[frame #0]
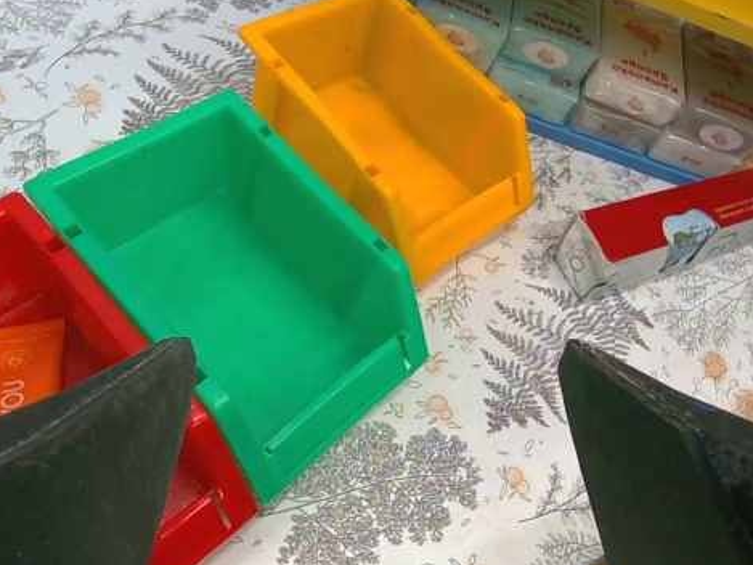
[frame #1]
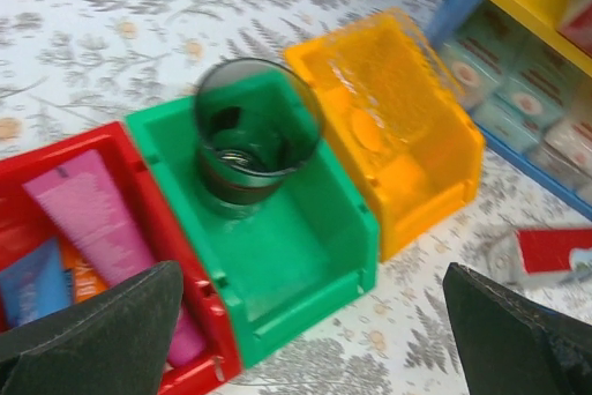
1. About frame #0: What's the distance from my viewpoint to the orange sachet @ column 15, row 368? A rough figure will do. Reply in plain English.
The distance from the camera to the orange sachet @ column 15, row 368 comes out to 31cm.
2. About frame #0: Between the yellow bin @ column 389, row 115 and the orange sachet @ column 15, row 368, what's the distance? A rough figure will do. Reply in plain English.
Between the yellow bin @ column 389, row 115 and the orange sachet @ column 15, row 368, the distance is 30cm.
